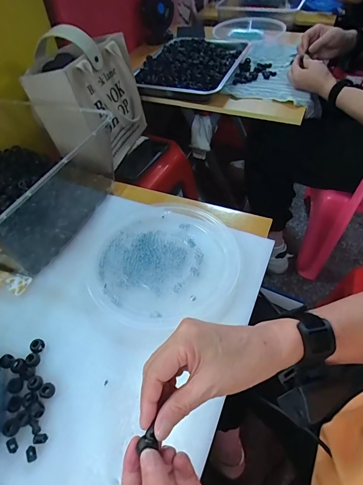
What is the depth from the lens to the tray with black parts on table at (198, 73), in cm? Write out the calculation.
Edge pixels: (138, 90), (249, 44)
Real size parallel to the image plane ≈ 33.9 cm
Size in pixels = sqrt((249 - 138)^2 + (90 - 44)^2) = 120 px
Focal length ≈ 310 px
Distance from the camera = focal length * real size / size in pixels = 310 * 33.9 / 120 = 87.6 cm
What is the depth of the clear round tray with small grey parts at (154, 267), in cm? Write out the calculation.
Edge pixels: (90, 266), (240, 266)
Real size parallel to the image plane ≈ 25.3 cm
Size in pixels = 240 - 90 = 150 px
Distance from the camera = focal length * real size / size in pixels = 310 * 25.3 / 150 = 52.3 cm
